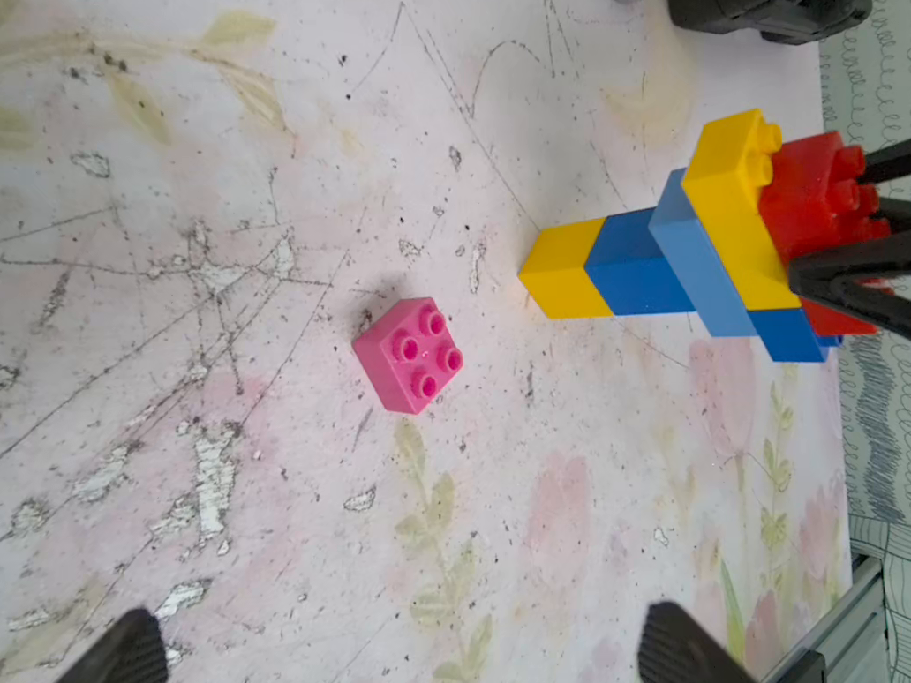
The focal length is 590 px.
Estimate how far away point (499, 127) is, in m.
0.294
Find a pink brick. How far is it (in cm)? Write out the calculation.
Position in the image: (406, 350)
Opposite edges: (369, 378), (450, 335)
Size in the image = sqrt((450 - 369)^2 + (378 - 335)^2) = 92 px
True size ≈ 3.6 cm
Distance from the camera = focal length * true size / size in the image = 590 * 3.6 / 92 = 23.1 cm
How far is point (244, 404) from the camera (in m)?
0.205
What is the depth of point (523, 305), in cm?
29.8
